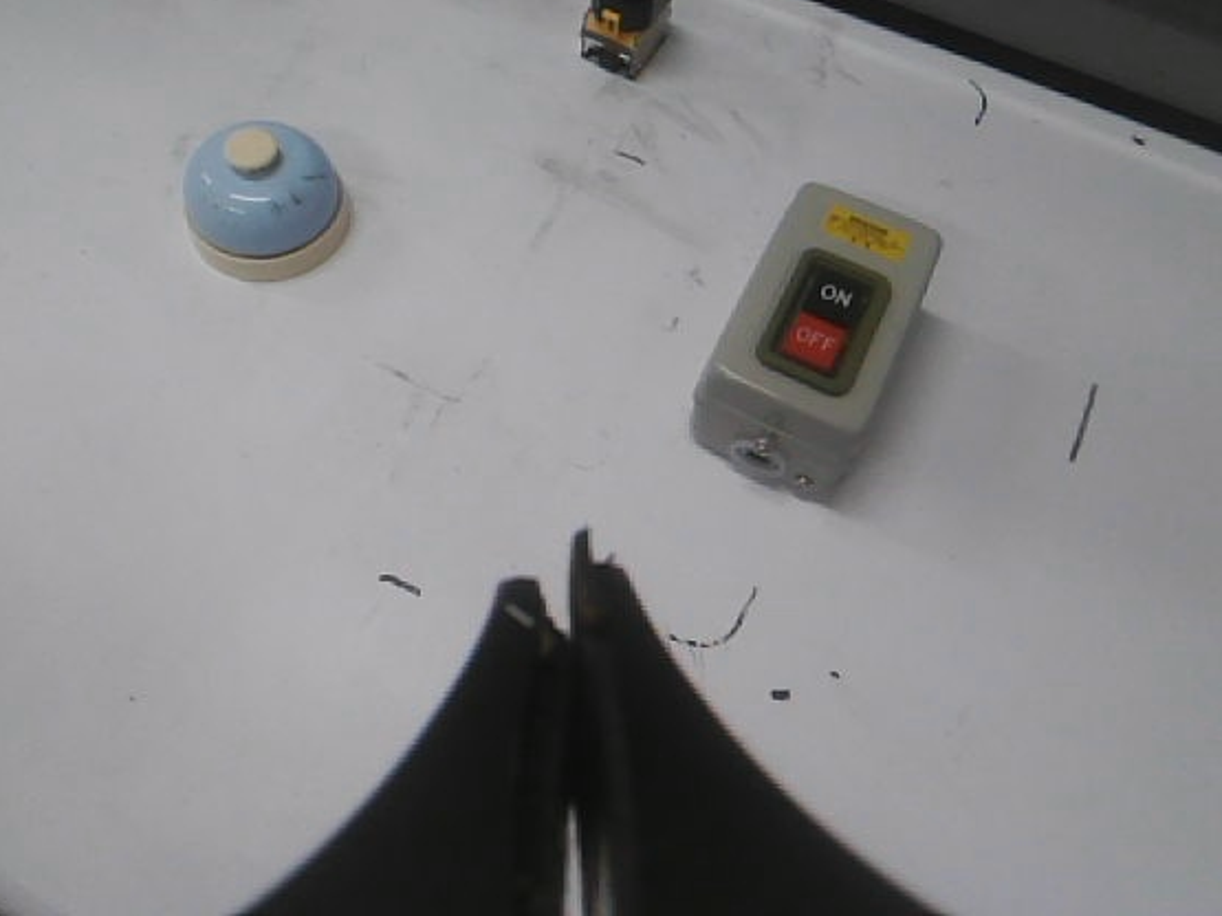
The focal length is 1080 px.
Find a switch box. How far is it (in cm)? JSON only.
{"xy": [795, 382], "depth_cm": 35.4}
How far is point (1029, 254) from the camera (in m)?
0.450
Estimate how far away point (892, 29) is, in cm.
51.2
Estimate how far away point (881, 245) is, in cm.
38.4
